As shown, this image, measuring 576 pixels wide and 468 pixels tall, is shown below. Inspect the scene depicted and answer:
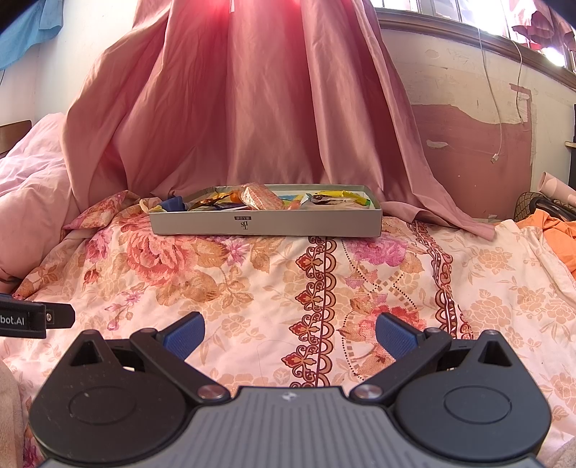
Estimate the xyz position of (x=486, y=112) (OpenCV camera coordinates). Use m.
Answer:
(0.567, -0.398, 0.535)

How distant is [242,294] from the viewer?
356 mm

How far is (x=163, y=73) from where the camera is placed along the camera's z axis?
436 mm

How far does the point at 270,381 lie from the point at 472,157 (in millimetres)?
765

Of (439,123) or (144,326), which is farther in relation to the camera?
(439,123)

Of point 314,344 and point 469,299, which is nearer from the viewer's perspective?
point 314,344

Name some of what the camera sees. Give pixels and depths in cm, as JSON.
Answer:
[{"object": "shallow grey box", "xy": [266, 225], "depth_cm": 34.9}, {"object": "pink curtain", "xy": [252, 108], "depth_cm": 54.6}]

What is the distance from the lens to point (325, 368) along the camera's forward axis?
246mm

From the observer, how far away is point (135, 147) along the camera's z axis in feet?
1.630

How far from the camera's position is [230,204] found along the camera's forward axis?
0.443 meters

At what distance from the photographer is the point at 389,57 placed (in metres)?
0.445

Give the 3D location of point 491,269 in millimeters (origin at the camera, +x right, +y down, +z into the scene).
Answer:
(342, 33, 357)

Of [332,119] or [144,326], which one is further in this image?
[332,119]

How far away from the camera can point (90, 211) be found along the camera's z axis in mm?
445

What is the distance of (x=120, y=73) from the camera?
414mm

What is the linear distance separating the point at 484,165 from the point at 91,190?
102.3cm

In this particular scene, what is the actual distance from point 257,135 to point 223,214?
1.038 ft

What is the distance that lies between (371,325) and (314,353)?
0.072 metres
